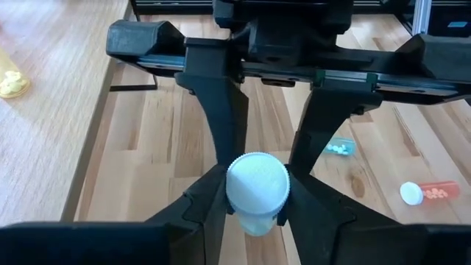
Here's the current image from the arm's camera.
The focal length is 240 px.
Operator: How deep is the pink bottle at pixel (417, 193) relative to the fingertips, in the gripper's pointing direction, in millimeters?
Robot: That'd be 148 mm.
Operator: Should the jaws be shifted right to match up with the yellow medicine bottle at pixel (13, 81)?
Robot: No.
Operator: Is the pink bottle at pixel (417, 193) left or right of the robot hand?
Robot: Right, judging by the image.
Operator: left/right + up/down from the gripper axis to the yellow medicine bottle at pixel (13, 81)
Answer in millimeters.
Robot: Move 176 mm left and 33 mm up.
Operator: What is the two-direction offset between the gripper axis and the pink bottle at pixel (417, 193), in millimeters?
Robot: Go 207 mm right and 109 mm down.
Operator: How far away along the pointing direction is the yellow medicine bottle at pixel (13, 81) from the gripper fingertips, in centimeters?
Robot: 8.0 cm in the pointing direction.
